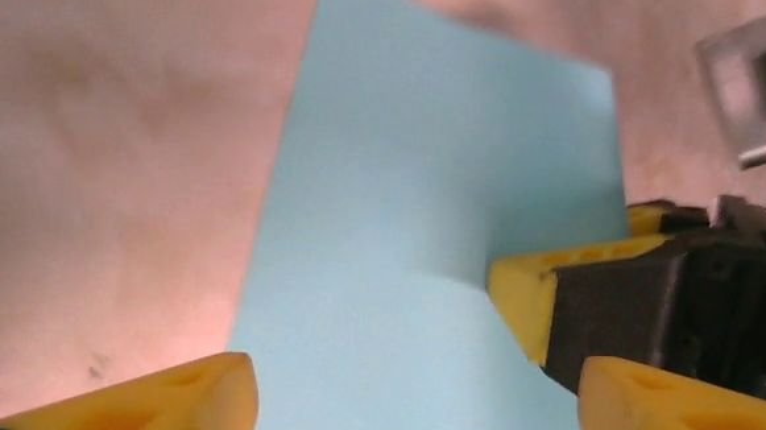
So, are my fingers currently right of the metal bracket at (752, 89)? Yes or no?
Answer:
No.
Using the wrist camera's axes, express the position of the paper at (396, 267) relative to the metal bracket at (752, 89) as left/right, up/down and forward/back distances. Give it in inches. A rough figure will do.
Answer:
4 inches to the left, 2 inches down, 2 inches forward.
